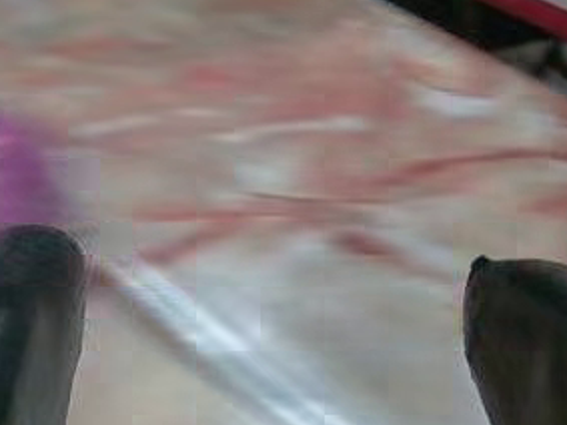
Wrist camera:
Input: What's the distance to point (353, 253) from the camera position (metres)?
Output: 0.313 m
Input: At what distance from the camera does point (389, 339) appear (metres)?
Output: 0.276 m
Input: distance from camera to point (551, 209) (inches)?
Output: 14.0 in
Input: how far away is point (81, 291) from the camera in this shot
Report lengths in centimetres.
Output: 9.8 cm
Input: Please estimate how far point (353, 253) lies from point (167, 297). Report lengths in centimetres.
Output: 7.6 cm
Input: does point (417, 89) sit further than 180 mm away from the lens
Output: Yes
